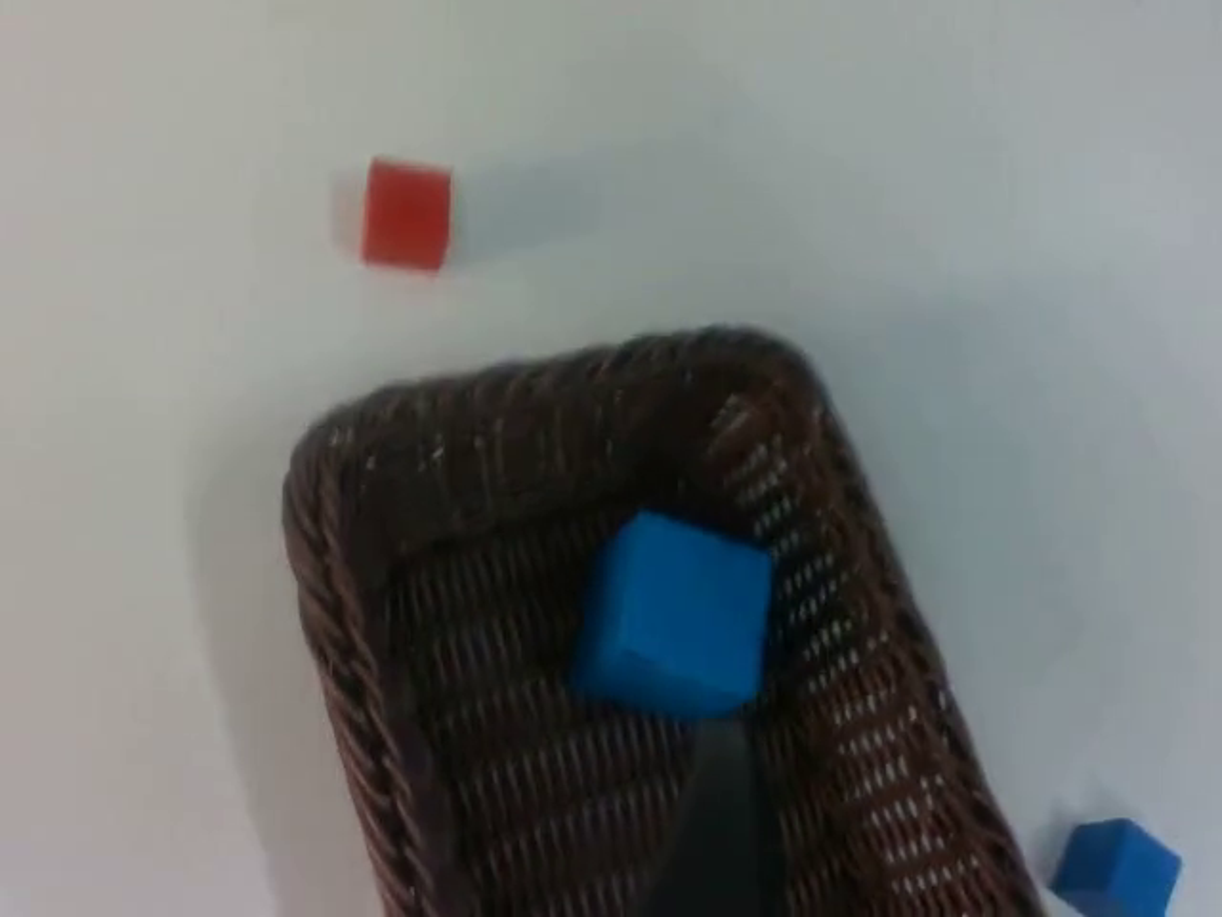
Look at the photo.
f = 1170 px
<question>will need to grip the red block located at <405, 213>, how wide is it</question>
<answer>3.1cm</answer>
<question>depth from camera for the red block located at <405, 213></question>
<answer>42.3cm</answer>
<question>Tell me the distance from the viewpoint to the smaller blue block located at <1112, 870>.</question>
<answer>42.7cm</answer>
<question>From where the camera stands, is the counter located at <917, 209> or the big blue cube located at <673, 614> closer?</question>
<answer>the big blue cube</answer>
